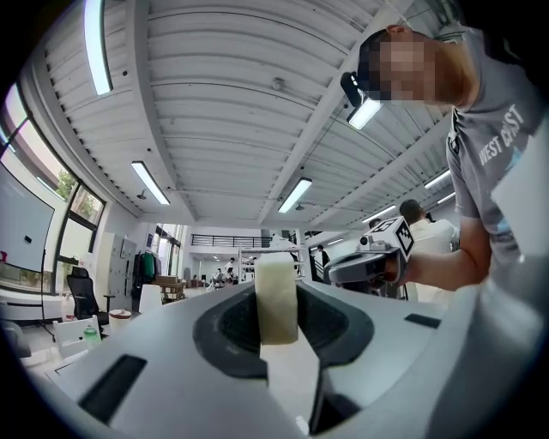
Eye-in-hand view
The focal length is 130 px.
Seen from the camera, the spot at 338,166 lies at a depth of 2.156 m.
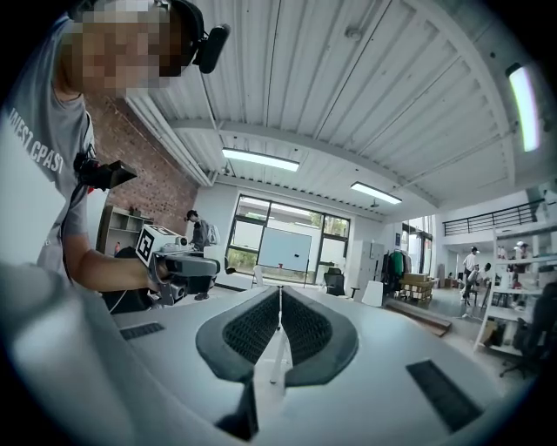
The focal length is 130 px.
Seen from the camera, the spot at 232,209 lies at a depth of 3.357 m.
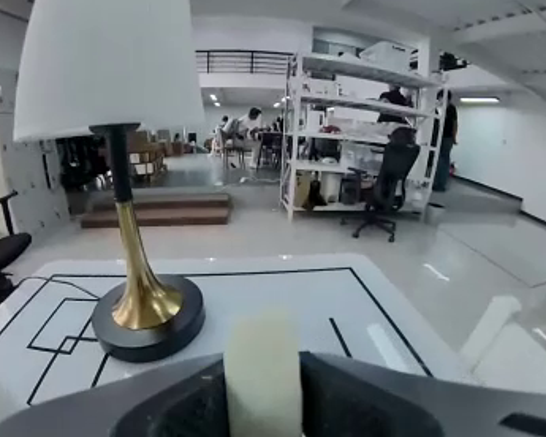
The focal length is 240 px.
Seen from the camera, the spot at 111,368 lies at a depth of 0.176 m.
